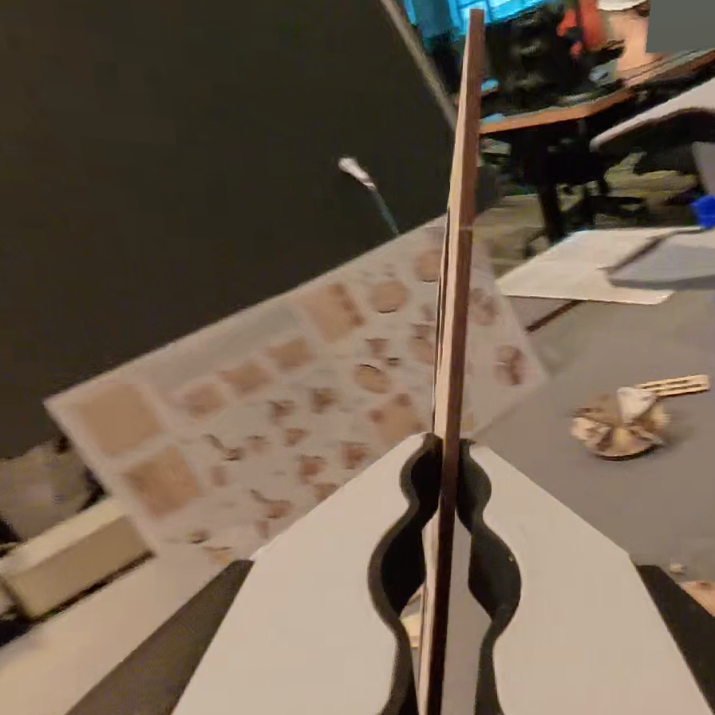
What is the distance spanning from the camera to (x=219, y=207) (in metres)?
0.54

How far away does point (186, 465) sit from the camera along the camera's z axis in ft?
1.44

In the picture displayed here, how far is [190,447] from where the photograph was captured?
0.45 meters

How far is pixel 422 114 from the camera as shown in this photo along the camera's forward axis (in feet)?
2.04

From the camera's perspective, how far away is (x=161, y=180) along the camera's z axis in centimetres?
53.0

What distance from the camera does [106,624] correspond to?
19.14 inches

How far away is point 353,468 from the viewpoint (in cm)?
49.3

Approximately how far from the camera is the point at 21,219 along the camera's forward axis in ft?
1.62
